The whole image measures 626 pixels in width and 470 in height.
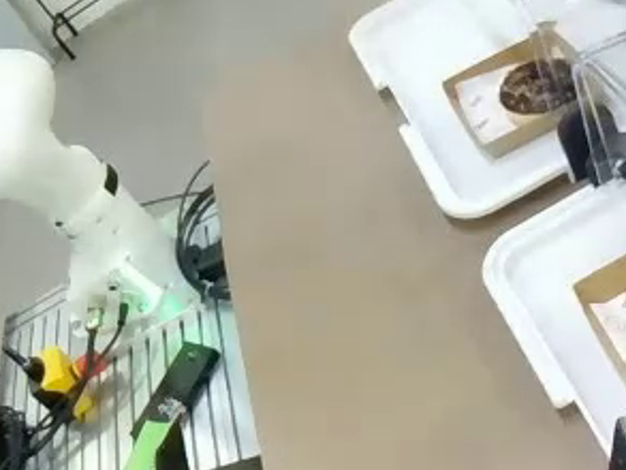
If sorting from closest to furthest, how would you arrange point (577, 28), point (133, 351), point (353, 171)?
point (577, 28), point (353, 171), point (133, 351)

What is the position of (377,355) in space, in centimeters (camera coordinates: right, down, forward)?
(5.7, 10.8, 68.7)

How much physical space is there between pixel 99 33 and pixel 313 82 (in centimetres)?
352.3

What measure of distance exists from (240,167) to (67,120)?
9.336ft

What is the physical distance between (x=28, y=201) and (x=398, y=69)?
504 millimetres

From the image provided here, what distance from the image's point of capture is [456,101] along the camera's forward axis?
83.4 cm

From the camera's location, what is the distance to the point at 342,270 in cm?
78.2

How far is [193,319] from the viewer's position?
1065mm

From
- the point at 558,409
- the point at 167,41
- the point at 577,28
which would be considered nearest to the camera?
the point at 558,409

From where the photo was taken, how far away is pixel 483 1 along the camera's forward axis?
949 millimetres

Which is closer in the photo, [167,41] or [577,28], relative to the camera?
[577,28]

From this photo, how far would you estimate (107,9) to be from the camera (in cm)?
427.8

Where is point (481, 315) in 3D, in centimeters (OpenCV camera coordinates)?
(14.6, 7.0, 66.0)

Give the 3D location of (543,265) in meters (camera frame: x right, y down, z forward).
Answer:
(0.198, 0.027, 0.645)

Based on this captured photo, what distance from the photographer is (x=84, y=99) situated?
11.957 feet

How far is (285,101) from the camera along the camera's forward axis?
41.32 inches

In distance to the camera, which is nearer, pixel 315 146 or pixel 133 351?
pixel 315 146

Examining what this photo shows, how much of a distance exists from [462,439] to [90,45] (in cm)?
397.8

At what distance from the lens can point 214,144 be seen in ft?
3.48

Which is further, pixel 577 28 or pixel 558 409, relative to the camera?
pixel 577 28

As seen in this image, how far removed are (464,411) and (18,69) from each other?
693 millimetres

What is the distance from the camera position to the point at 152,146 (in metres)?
2.98

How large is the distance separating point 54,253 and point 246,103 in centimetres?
186.2
